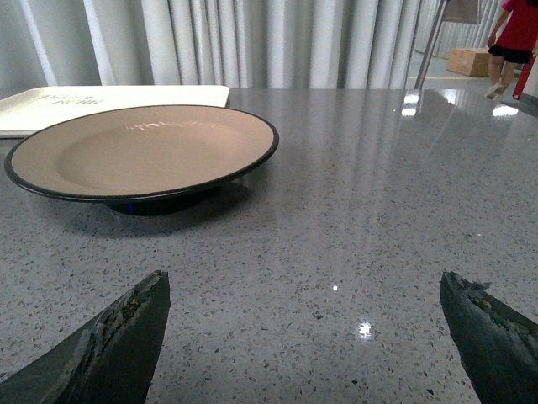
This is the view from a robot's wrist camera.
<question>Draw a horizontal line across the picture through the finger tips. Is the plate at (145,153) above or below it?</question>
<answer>above</answer>
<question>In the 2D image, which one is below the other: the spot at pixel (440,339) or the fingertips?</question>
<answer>the spot at pixel (440,339)</answer>
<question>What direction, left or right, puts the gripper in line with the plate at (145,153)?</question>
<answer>left</answer>
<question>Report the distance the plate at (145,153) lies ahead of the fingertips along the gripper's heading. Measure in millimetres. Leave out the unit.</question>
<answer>253</answer>
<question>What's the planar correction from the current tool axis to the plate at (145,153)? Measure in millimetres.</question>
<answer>139 left and 57 down</answer>
